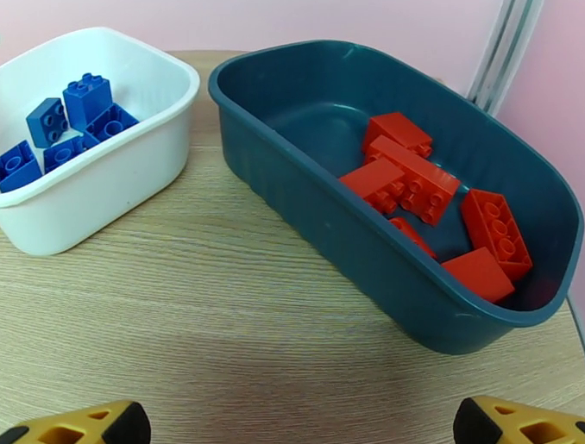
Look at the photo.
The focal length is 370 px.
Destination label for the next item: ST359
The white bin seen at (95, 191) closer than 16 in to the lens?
yep
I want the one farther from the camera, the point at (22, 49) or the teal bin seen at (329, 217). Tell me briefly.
The point at (22, 49) is further away.
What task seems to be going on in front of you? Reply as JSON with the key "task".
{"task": "sorting toy bricks into bins by colour"}
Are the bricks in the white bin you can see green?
No, the bricks in the white bin are blue.
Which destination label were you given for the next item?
The next item should go to ST359.
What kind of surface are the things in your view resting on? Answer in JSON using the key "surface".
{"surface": "light wood-grain tabletop"}
